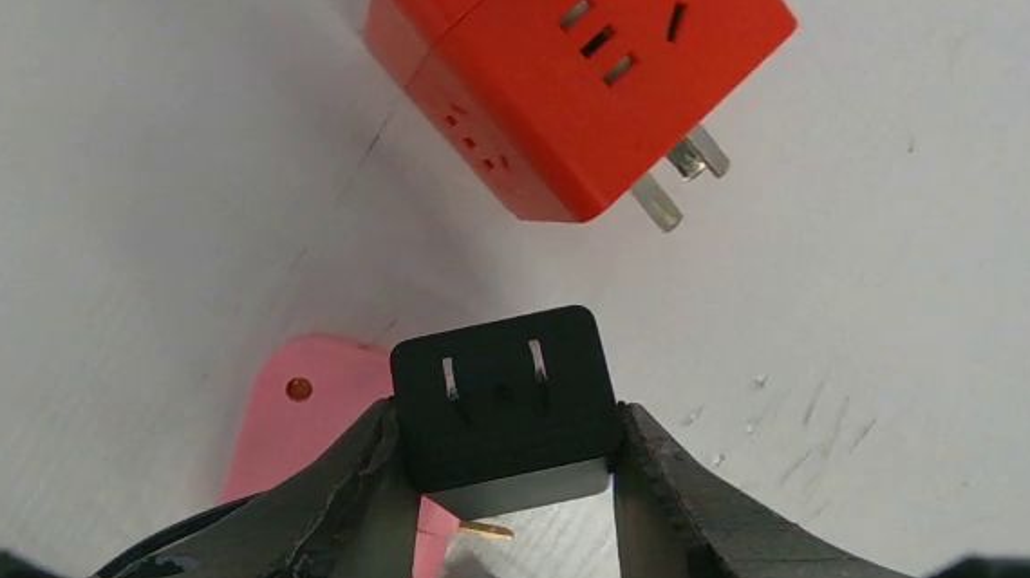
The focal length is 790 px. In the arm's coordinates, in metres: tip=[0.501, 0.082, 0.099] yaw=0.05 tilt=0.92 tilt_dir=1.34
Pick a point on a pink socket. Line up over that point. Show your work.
Pink socket: pixel (293, 421)
Going straight down, the gripper lands at: (520, 418)
Offset right in the image ≈ -0.038 m
Offset up in the image ≈ -0.006 m
Image right, in the arm's axes = (cos(yaw), sin(yaw)) = (cos(0.05), sin(0.05)) = (0.999, 0.050)
Image up, in the arm's axes = (-sin(yaw), cos(yaw)) = (-0.050, 0.999)
Move = offset right × image right + offset up × image up = -0.038 × (0.999, 0.050) + (-0.006) × (-0.050, 0.999) = (-0.038, -0.008) m
Goal = tip + move = (0.501, 0.082) + (-0.038, -0.008) = (0.463, 0.074) m
Length of the move = √((-0.038)² + (-0.008)²) = 0.039 m
Lined up before moving (within 0.02 m)? 0.039 ≥ 0.02, so no
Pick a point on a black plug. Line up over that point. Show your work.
Black plug: pixel (505, 407)
Going straight down, the gripper lands at: (520, 418)
Offset right in the image ≈ -0.010 m
Offset up in the image ≈ 0.004 m
Image right, in the arm's axes = (cos(yaw), sin(yaw)) = (cos(0.05), sin(0.05)) = (0.999, 0.050)
Image up, in the arm's axes = (-sin(yaw), cos(yaw)) = (-0.050, 0.999)
Move = offset right × image right + offset up × image up = -0.010 × (0.999, 0.050) + 0.004 × (-0.050, 0.999) = (-0.010, 0.003) m
Goal = tip + move = (0.501, 0.082) + (-0.010, 0.003) = (0.491, 0.085) m
Length of the move = √((-0.010)² + 0.003²) = 0.010 m
Lined up before moving (within 0.02 m)? 0.010 < 0.02, so yes
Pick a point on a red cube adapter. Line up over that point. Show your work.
Red cube adapter: pixel (573, 46)
Going straight down, the gripper lands at: (520, 418)
Offset right in the image ≈ 0.009 m
Offset up in the image ≈ 0.070 m
Image right, in the arm's axes = (cos(yaw), sin(yaw)) = (cos(0.05), sin(0.05)) = (0.999, 0.050)
Image up, in the arm's axes = (-sin(yaw), cos(yaw)) = (-0.050, 0.999)
Move = offset right × image right + offset up × image up = 0.009 × (0.999, 0.050) + 0.070 × (-0.050, 0.999) = (0.005, 0.070) m
Goal = tip + move = (0.501, 0.082) + (0.005, 0.070) = (0.506, 0.152) m
Length of the move = √(0.005² + 0.070²) = 0.070 m
Lined up before moving (within 0.02 m)? 0.070 ≥ 0.02, so no
